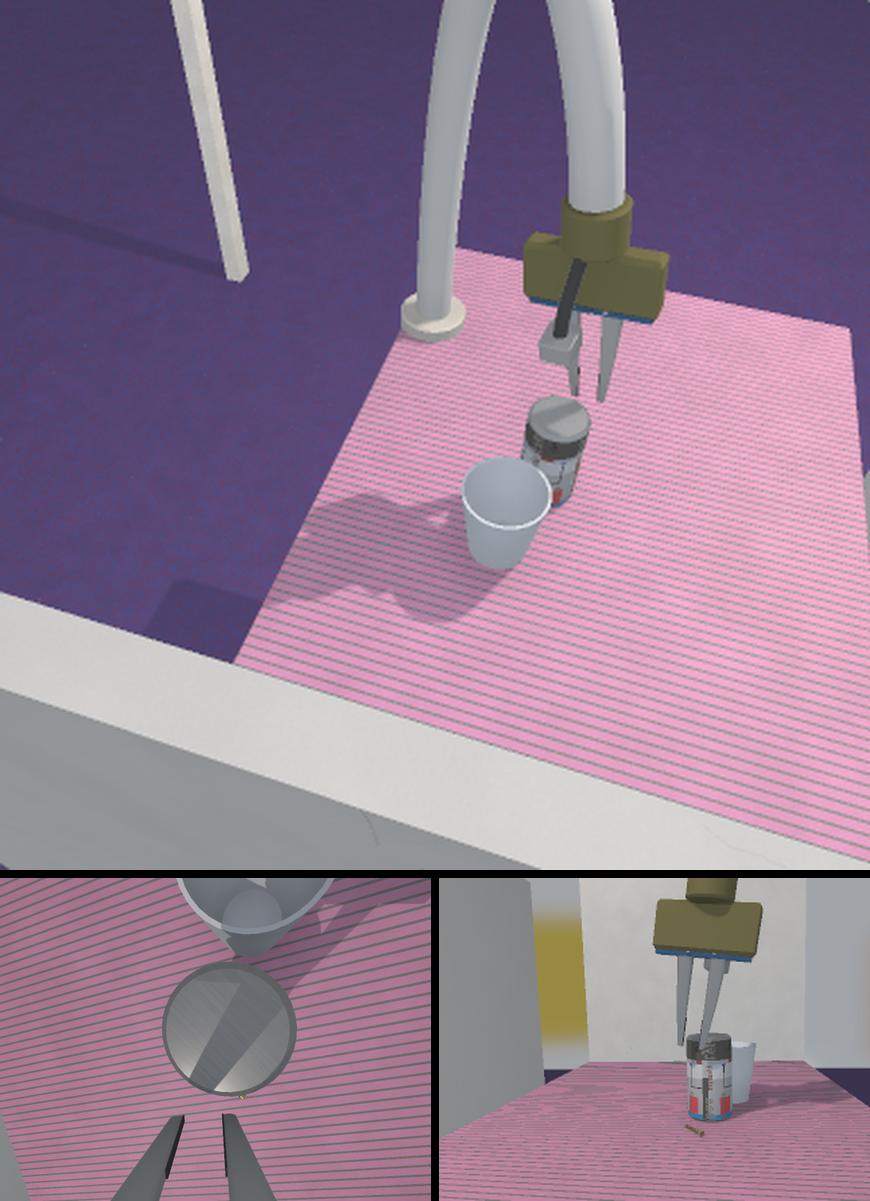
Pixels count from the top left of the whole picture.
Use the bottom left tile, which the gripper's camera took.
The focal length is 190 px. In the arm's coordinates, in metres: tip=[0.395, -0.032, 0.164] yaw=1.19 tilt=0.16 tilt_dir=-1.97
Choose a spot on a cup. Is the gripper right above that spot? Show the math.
Cup: at (252, 907)
Going straight down, the gripper lands at: (224, 1065)
Offset right in the picture ~ 0.033 m
Offset up in the picture ~ 0.160 m
Picture right, in the arm's axes = (cos(yaw), sin(yaw)) = (cos(1.19), sin(1.19)) = (0.372, 0.928)
Picture up, in the arm's axes = (-sin(yaw), cos(yaw)) = (-0.928, 0.372)
Move = offset right * picture right + offset up * picture up = 0.033 * (0.372, 0.928) + 0.160 * (-0.928, 0.372) = (-0.136, 0.090) m
Target = tip + move = (0.395, -0.032) + (-0.136, 0.090) = (0.259, 0.058) m
Length of the move = sqrt((-0.136)**2 + 0.090**2) = 0.163 m
Lined up (within 0.02 m)? 0.163 >= 0.02, so no
